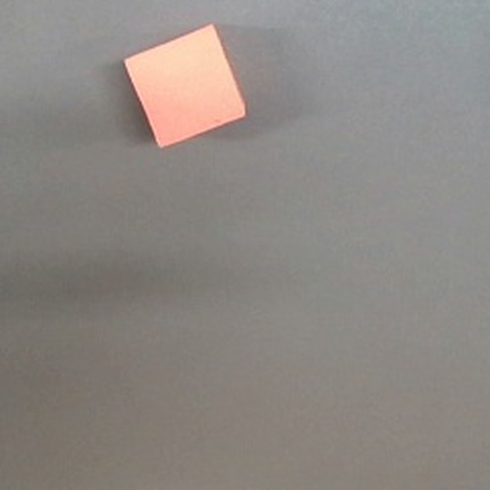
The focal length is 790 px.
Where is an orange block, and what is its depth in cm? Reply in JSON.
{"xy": [183, 77], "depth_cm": 50.2}
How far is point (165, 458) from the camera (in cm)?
64.9
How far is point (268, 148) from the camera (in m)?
0.562
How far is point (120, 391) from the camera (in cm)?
63.0
